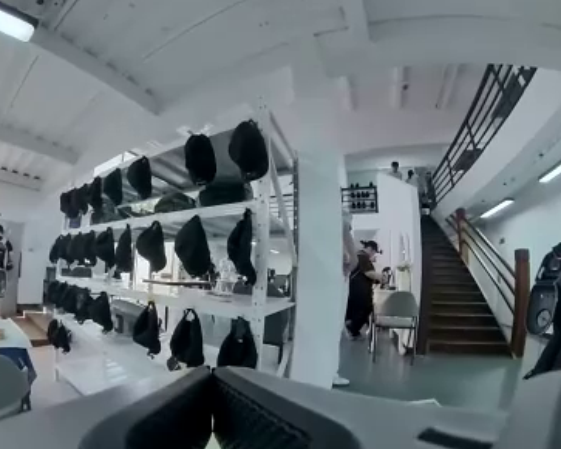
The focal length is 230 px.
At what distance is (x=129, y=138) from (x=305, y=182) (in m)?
2.13

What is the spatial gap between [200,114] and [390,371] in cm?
308.3

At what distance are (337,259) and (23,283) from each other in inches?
193.58

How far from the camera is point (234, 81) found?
174.2 cm

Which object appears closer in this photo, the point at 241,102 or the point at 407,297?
the point at 241,102

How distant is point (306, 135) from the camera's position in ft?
4.71

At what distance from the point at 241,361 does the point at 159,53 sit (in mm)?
2214

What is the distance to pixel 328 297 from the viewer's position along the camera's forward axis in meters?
1.23

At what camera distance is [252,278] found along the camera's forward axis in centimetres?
85.6

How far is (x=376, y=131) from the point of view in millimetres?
6387

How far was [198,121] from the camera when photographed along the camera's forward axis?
207.4cm

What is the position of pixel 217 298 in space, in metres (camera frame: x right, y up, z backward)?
(-0.273, -0.333, -0.981)

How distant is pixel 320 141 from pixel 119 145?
2.31 metres

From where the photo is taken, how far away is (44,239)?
2894 millimetres

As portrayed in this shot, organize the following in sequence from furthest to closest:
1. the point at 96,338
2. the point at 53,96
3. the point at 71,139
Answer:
1. the point at 71,139
2. the point at 53,96
3. the point at 96,338

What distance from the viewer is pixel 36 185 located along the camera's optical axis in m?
2.85

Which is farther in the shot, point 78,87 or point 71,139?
point 71,139

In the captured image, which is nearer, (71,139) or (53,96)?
(53,96)

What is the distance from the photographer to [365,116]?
19.047 feet

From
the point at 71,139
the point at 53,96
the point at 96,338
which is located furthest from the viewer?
the point at 71,139

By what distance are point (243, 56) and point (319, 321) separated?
6.607ft

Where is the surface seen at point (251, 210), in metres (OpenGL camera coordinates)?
(-0.112, 0.056, -0.919)

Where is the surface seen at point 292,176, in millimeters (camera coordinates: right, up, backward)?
(82, 302, -1513)
